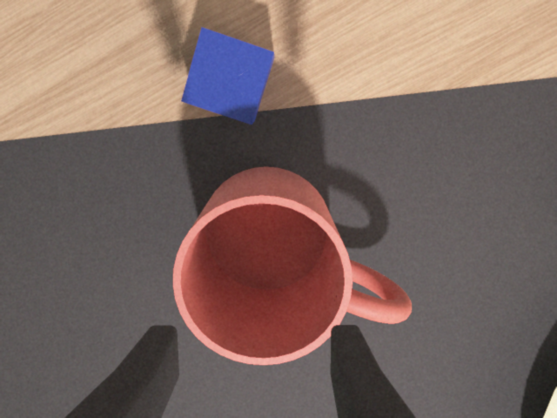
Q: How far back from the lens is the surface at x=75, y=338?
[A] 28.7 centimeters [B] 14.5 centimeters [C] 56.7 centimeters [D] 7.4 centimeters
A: [A] 28.7 centimeters
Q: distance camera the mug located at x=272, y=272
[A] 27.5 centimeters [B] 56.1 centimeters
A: [A] 27.5 centimeters
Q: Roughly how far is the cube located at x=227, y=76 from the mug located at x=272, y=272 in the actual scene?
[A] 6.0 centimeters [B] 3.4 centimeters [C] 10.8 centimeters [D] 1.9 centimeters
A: [C] 10.8 centimeters
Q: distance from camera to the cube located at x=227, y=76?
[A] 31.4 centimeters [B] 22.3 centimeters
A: [B] 22.3 centimeters
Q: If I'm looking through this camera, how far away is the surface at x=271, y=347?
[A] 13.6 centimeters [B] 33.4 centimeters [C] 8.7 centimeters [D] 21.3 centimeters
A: [D] 21.3 centimeters
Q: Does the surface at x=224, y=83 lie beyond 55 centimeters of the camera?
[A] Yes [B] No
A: [B] No
